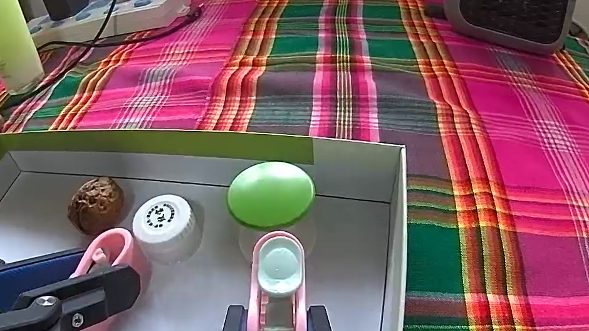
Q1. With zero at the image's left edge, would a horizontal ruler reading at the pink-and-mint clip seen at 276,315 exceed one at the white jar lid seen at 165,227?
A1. yes

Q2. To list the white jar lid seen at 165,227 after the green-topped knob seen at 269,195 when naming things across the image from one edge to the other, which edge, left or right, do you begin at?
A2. right

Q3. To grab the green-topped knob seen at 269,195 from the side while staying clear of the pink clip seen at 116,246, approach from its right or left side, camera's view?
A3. right

